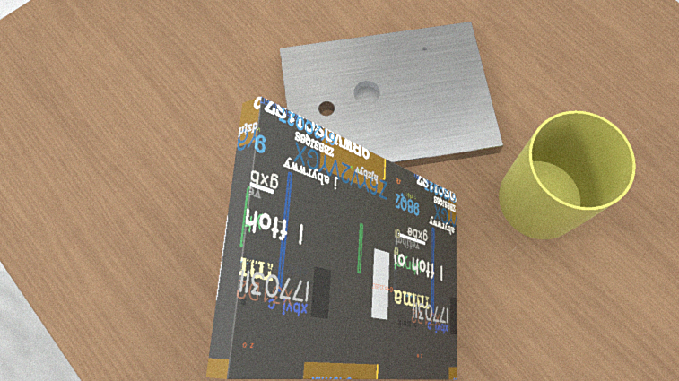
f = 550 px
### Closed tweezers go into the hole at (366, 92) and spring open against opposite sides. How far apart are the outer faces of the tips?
2.4 centimetres.

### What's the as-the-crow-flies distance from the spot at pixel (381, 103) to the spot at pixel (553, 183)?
16.8 centimetres.

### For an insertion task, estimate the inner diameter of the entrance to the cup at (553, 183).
7.1 centimetres.

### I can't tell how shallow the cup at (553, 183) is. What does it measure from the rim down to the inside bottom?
10.1 centimetres.

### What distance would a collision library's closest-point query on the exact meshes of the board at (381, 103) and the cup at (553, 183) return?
1.8 centimetres.

